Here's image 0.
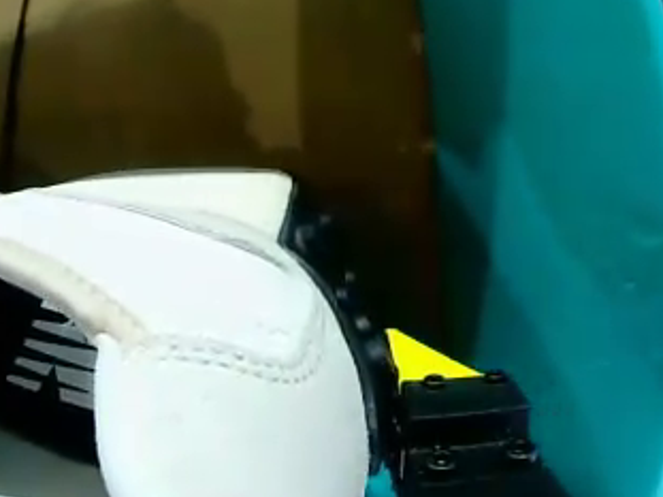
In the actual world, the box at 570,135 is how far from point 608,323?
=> 2.0 inches
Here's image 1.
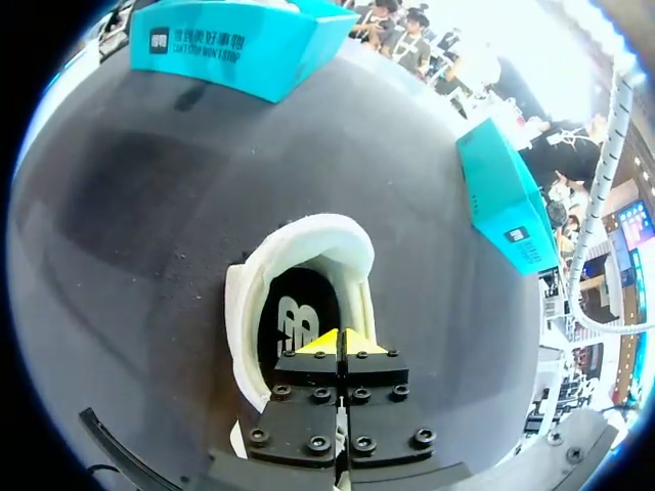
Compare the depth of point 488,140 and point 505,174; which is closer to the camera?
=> Point 505,174
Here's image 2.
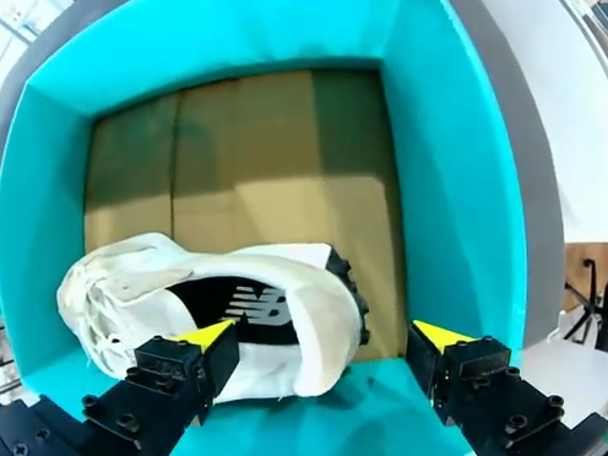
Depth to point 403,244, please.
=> 8.4 inches
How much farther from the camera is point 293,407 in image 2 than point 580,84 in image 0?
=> 1.6 inches
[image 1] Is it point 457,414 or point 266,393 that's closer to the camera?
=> Point 266,393
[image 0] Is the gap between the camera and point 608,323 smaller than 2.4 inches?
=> No
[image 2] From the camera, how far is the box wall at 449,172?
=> 5.0 inches
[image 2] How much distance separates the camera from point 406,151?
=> 7.4 inches
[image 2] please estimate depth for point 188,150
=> 9.0 inches
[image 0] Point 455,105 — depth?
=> 7.0 inches
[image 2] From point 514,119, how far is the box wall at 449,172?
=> 8.5 inches
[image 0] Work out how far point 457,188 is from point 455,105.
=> 1.4 inches
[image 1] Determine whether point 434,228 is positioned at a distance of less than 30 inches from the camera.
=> Yes
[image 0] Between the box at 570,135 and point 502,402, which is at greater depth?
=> The box at 570,135
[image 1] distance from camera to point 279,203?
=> 8.2 inches
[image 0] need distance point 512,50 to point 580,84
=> 1.5 inches
